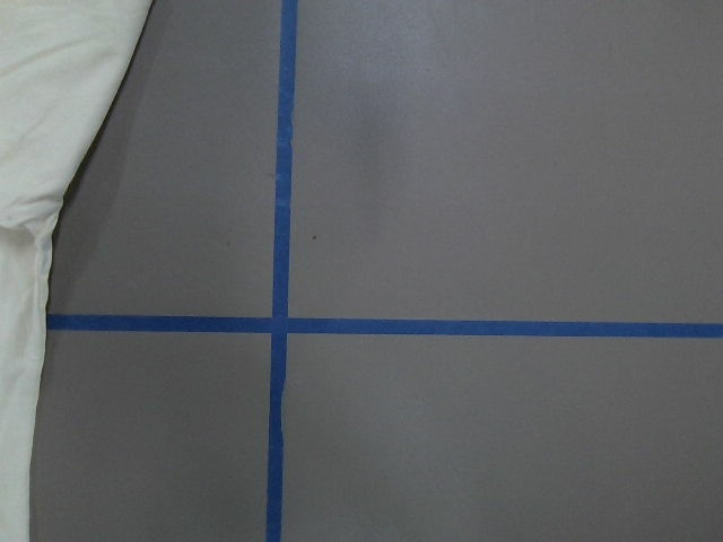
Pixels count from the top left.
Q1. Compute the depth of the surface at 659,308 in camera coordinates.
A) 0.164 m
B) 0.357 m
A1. B

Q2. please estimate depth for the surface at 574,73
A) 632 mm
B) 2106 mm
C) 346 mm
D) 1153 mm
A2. C

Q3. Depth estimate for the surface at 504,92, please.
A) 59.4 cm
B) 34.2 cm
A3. B

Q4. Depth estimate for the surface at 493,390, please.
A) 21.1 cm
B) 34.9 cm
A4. B

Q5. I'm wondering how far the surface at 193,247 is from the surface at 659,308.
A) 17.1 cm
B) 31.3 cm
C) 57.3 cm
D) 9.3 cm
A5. B

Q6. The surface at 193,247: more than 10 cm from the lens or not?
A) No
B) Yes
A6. B

